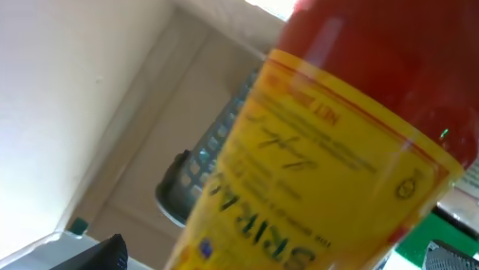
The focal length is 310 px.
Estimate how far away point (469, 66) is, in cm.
6.0
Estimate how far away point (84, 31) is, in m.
0.557
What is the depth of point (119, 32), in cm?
66.1
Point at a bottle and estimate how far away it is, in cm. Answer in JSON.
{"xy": [407, 63], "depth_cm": 5.8}
